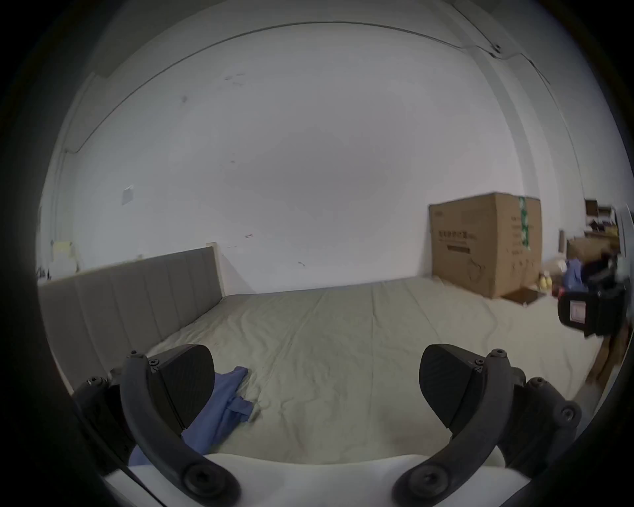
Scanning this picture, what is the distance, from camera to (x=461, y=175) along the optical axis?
3.517 ft

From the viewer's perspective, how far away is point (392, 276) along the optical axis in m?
1.210

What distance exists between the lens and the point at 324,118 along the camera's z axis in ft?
3.510

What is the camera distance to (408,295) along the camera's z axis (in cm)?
81.1

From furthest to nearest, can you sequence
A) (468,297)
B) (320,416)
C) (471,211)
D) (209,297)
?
(209,297) → (471,211) → (468,297) → (320,416)

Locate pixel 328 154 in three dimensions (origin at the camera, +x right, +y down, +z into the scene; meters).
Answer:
(0.071, -0.646, 1.111)

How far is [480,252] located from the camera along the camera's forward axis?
2.310 ft

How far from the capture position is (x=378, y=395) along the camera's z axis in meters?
0.312

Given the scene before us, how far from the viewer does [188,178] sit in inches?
45.01

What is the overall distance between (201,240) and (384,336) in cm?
130.2

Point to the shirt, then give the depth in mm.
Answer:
[229, 404], 297 mm

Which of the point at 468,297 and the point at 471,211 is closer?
the point at 468,297

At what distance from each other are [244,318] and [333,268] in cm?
63.5

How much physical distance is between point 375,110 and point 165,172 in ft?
5.674

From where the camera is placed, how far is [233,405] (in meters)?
0.294

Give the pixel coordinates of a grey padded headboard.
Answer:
(130,301)

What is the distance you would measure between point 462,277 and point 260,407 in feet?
3.713

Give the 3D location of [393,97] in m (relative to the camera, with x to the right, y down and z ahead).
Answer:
(0.572, -1.184, 1.007)

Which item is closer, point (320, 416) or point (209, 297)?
point (320, 416)
